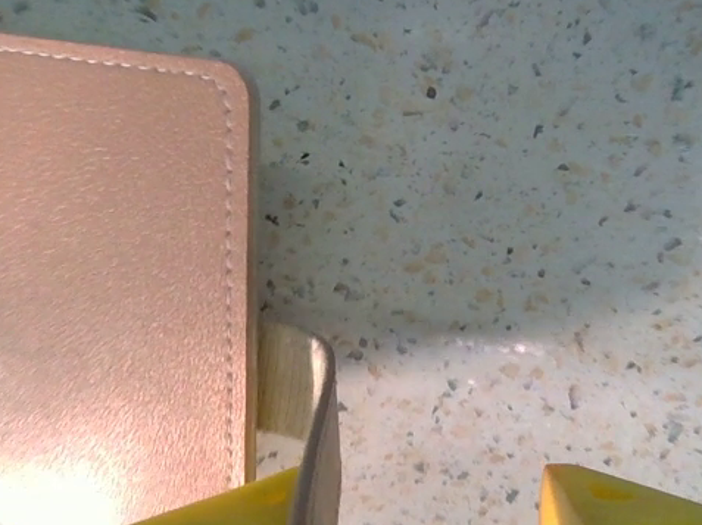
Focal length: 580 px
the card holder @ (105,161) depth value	0.10 m
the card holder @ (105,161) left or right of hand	left
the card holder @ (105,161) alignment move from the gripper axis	left 0.06 m, up 0.05 m
